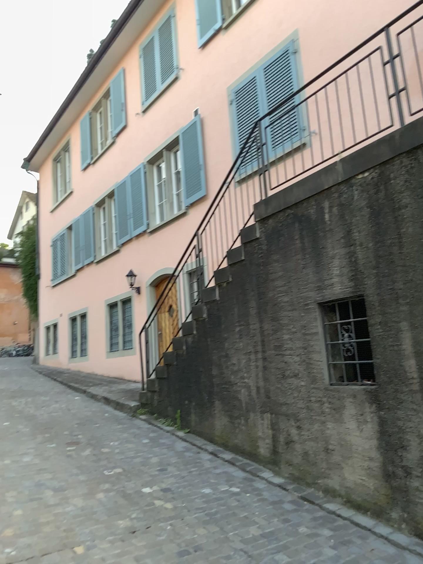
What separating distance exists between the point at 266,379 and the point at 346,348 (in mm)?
986

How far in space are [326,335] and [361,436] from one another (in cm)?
93

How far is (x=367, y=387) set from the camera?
12.1 feet

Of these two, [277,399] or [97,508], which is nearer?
[97,508]

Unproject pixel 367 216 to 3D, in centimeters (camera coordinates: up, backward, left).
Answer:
(52, -377, -125)

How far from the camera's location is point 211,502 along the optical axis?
3.88 meters

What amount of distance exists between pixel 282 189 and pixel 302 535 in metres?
3.04

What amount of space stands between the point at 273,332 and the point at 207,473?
1514 mm

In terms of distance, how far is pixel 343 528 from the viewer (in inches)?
137

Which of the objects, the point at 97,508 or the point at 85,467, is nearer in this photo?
the point at 97,508

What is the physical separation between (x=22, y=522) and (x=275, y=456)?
91.9 inches

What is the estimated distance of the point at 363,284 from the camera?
149 inches

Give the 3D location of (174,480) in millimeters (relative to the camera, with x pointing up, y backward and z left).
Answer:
(-1854, -4359, 355)

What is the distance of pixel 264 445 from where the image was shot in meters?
4.76

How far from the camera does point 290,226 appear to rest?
4.53 meters

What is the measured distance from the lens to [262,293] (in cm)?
487

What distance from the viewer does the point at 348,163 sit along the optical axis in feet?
13.0

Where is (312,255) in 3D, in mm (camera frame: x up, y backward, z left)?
(226, -4277, -915)

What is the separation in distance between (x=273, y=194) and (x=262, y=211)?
0.22 m

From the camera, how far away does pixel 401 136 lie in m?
3.50
